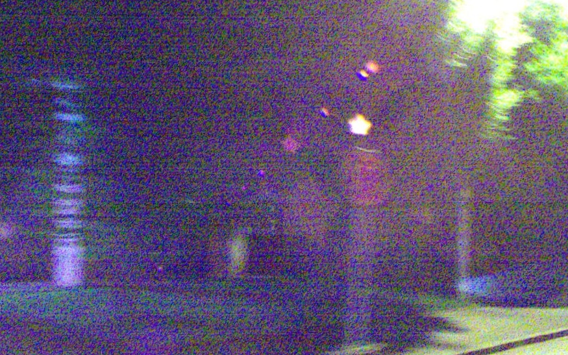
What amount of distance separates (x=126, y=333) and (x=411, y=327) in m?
4.82

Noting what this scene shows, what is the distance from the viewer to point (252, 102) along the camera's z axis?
8.57 m

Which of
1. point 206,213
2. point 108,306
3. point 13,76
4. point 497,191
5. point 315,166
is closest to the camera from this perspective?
point 13,76

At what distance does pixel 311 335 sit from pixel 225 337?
1.36m

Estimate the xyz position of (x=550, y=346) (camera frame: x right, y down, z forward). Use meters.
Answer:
(3.87, 2.40, 10.00)

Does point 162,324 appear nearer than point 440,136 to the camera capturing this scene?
Yes

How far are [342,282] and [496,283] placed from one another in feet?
15.5

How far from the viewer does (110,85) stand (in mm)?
7310

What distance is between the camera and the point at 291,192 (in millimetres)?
12071

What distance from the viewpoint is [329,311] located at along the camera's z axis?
38.8ft

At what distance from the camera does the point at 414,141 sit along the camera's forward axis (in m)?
12.0

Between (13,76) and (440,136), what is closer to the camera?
(13,76)

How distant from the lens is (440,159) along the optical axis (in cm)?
1173

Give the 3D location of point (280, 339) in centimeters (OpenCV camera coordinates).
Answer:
(-6, 224, 922)

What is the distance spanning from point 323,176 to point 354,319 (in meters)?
2.50

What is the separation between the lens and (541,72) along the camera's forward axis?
604 inches

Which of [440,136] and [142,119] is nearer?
[142,119]

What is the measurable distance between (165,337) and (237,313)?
2427 mm

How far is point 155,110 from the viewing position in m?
7.74

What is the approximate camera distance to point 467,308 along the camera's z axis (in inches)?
544

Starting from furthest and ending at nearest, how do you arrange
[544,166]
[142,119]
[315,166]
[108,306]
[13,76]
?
1. [544,166]
2. [315,166]
3. [108,306]
4. [142,119]
5. [13,76]

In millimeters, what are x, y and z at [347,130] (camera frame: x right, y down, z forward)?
(1082, -777, 11799)

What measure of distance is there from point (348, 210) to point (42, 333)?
613cm
